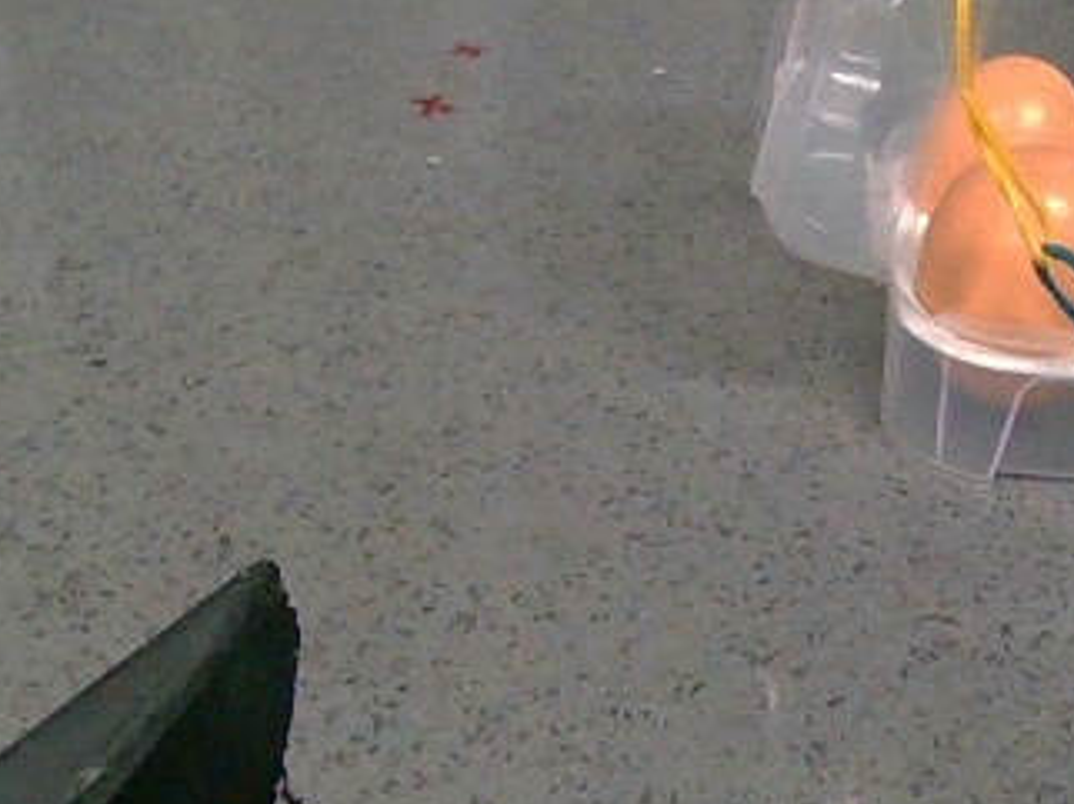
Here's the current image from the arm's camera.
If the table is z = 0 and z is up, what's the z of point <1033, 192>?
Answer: It's 5.8 cm up.
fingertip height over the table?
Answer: I'd estimate 9.7 cm.
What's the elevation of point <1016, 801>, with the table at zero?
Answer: It's 0.0 cm up.
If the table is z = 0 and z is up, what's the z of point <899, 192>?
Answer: It's 4.2 cm up.
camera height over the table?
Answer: The camera is at 16.9 cm.
